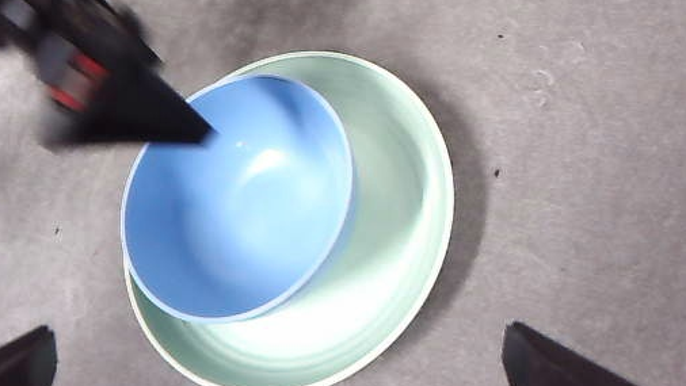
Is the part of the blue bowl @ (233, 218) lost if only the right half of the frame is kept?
yes
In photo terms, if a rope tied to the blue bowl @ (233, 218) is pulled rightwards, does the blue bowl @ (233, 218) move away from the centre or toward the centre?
toward the centre
